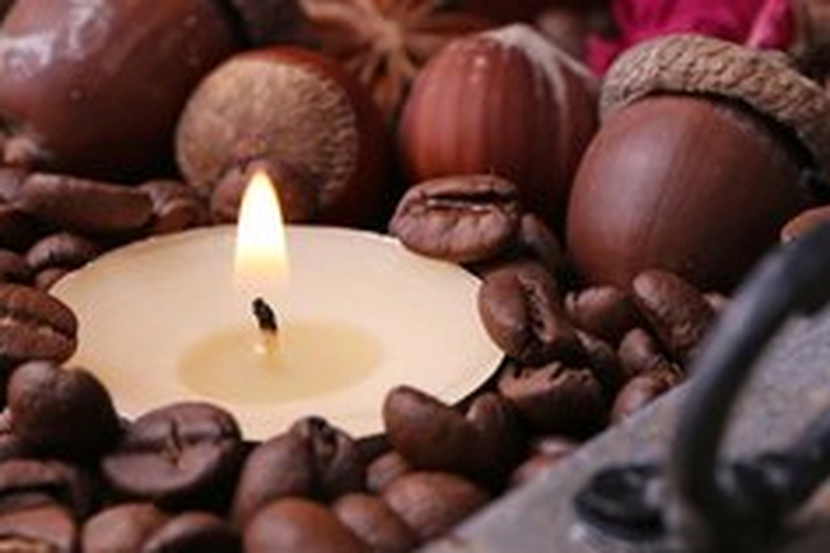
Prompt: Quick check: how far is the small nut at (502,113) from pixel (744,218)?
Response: 2.8 centimeters.

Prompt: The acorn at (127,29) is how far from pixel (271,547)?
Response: 7.8 centimeters.

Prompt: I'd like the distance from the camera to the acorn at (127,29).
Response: 47.5 centimeters.

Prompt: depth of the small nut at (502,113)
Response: 46.6 centimeters.

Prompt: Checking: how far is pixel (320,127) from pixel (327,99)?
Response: 0.3 centimeters.

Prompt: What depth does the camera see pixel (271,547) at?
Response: 41.0 centimeters.

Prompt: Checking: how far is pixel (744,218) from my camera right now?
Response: 45.0 centimeters.

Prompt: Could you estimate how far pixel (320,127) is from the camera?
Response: 46.7 centimeters.

